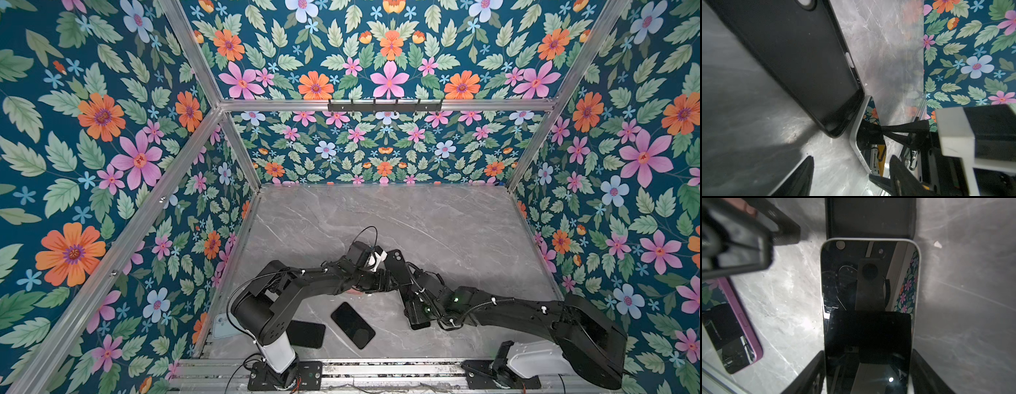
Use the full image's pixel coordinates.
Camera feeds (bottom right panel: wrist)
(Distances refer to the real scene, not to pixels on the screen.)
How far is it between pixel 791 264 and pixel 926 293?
137mm

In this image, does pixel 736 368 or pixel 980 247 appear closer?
pixel 980 247

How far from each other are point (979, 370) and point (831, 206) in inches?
7.08

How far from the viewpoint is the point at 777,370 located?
0.139m

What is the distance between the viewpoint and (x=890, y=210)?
0.090 meters

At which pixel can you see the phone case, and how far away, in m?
(871,216), 0.093 m

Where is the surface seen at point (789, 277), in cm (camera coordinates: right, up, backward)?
(-8.4, 1.6, -12.2)

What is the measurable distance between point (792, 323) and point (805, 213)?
0.368 feet

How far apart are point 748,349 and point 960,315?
0.763ft

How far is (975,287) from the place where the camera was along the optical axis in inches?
3.25

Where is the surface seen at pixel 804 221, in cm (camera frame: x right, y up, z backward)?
(-6.2, 6.8, -11.1)

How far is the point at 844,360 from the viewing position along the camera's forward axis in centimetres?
8.3

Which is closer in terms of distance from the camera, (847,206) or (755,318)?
(847,206)

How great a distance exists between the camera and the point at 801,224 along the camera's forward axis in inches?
4.40

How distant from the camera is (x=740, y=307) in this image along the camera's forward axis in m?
0.141

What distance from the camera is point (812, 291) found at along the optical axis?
0.382ft

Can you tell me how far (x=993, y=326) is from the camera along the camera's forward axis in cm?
8.2
